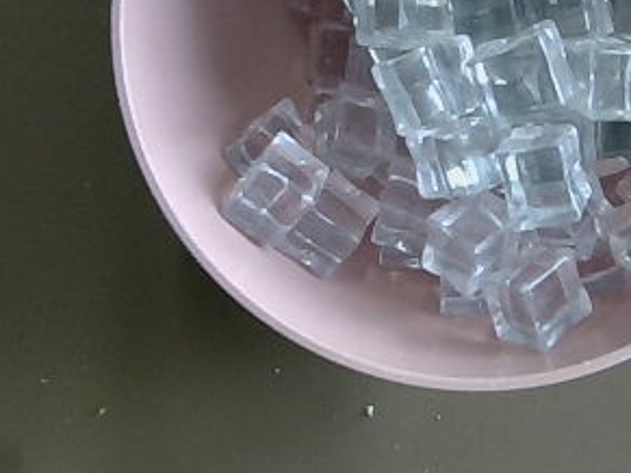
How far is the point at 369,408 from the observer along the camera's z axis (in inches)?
14.91

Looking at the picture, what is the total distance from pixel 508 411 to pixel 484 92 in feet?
0.47

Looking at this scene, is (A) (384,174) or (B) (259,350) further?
(B) (259,350)

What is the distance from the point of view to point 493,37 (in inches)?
11.02

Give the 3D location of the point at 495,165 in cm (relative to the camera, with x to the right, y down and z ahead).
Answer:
(5.1, -2.0, 28.0)

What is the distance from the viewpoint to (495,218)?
285 millimetres

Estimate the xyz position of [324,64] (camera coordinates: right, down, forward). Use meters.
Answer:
(0.003, -0.060, 0.347)

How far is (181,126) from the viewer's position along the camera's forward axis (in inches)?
12.06

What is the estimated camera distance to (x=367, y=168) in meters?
0.31

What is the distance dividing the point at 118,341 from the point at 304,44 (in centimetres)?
13.1

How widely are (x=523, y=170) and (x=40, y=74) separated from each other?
20.1 centimetres

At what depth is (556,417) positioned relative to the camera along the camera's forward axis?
36.9 centimetres

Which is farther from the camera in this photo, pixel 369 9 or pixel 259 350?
pixel 259 350

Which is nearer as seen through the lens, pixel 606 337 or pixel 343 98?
pixel 606 337

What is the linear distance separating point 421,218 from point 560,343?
0.187ft

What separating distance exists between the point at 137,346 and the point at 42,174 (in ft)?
0.24

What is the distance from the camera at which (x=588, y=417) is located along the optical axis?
1.204 feet

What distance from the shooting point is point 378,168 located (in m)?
0.31

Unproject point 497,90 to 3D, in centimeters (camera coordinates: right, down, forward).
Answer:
(5.1, -4.1, 27.7)

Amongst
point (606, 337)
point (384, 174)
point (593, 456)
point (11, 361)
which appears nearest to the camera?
point (606, 337)

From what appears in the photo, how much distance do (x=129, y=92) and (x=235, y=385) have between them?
0.14 m

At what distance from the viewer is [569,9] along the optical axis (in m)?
0.27

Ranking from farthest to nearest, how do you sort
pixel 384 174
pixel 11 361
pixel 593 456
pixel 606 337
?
pixel 11 361, pixel 593 456, pixel 384 174, pixel 606 337
